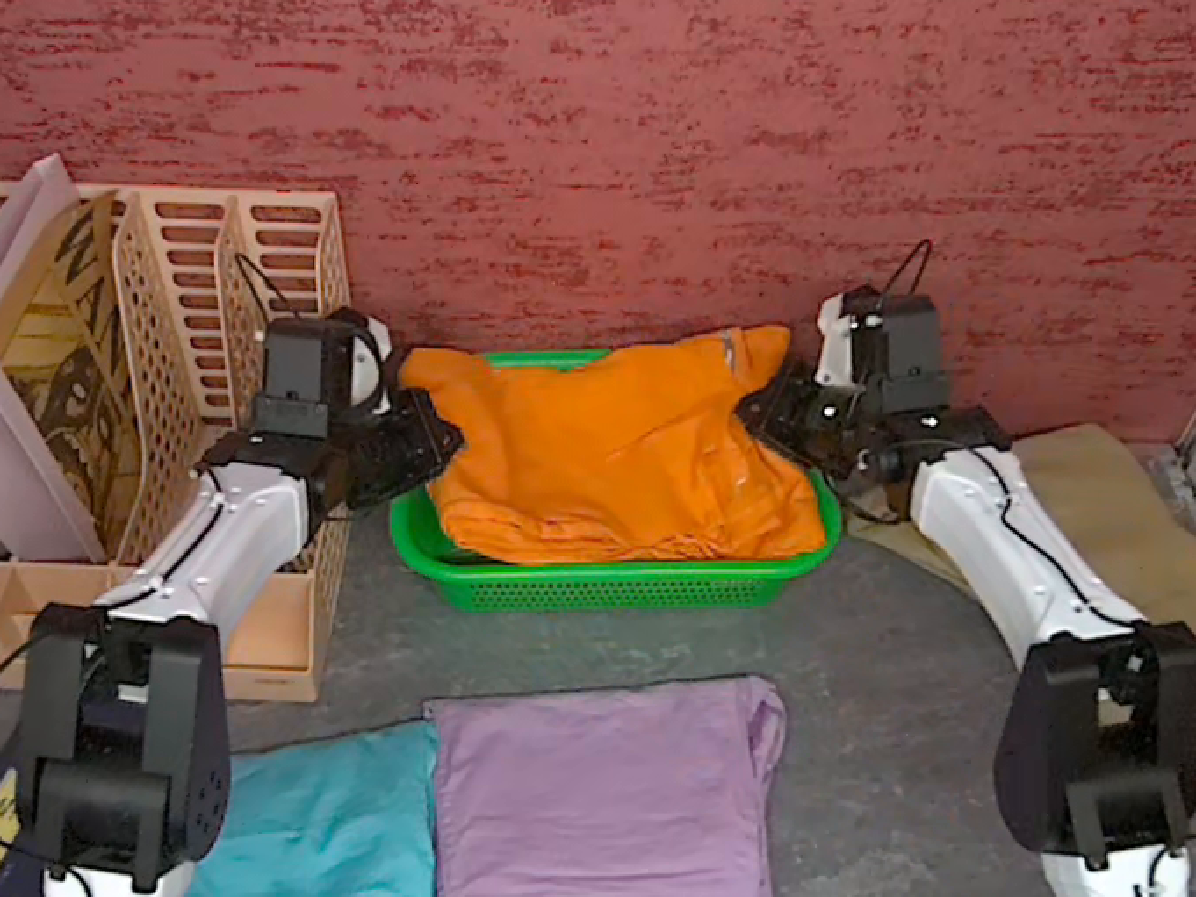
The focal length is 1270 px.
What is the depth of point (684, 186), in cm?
104.3
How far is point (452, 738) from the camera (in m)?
1.009
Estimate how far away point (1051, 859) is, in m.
0.710
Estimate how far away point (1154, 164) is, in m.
1.031
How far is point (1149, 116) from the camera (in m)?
0.995
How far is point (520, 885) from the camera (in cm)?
92.5
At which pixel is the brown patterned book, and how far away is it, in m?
(57, 346), 0.998 m
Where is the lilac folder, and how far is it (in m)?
(13, 499), 0.975 m
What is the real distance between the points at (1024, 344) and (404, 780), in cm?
69.4
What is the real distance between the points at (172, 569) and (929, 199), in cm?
70.9
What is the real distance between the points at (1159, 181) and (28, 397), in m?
0.912
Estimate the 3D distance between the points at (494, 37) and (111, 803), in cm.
62.3
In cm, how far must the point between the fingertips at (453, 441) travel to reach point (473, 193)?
20.5
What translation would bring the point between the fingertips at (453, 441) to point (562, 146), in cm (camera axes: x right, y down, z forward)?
9.0, -23.0, -4.9
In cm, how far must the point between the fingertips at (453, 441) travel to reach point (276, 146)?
27.3
